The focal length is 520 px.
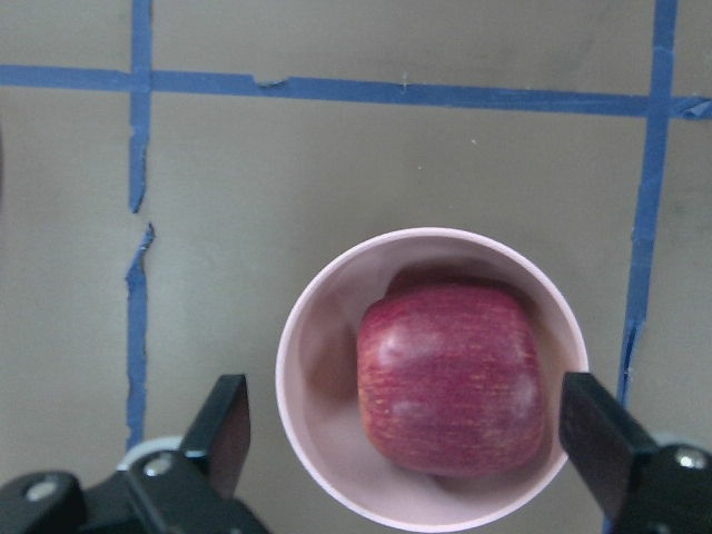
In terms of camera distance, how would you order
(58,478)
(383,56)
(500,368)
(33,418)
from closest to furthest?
(58,478), (500,368), (383,56), (33,418)

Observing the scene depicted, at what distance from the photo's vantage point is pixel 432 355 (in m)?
0.19

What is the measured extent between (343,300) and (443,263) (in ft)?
0.15

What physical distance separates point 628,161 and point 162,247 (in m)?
0.23

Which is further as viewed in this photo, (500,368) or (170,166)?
(170,166)

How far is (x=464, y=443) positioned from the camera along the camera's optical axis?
7.41 inches

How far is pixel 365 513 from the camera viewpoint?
0.20 m

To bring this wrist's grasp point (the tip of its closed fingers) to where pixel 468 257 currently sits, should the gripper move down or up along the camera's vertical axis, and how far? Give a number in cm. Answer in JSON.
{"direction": "up", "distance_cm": 4.2}

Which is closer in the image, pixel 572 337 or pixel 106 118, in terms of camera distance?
pixel 572 337

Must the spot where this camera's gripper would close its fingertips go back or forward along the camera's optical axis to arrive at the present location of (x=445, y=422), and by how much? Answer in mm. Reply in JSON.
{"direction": "forward", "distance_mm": 28}

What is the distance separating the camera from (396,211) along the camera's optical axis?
25.0 centimetres

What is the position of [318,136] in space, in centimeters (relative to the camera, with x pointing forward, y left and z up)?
(24.8, 2.2, 6.1)

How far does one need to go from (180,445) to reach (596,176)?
216mm

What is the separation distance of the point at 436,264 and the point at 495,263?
0.03 m

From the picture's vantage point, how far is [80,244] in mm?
257

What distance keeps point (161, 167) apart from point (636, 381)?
0.25 meters

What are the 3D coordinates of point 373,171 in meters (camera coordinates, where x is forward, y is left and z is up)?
(0.249, -0.004, 0.045)

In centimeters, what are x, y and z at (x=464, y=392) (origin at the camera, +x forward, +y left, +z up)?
(18.6, -3.5, -4.5)

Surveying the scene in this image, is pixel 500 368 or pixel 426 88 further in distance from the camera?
pixel 426 88

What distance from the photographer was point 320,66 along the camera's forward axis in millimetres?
245

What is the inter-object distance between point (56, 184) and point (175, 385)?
4.54 inches

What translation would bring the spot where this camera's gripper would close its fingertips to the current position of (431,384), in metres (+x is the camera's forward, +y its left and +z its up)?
(0.028, -0.012, -0.004)

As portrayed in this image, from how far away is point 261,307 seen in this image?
0.26 meters

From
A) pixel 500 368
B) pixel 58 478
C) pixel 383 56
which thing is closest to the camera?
pixel 58 478

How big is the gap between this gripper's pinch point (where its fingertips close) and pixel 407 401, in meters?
0.03

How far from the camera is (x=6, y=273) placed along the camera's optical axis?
0.26 metres

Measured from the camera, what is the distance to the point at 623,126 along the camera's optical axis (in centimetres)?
24.3
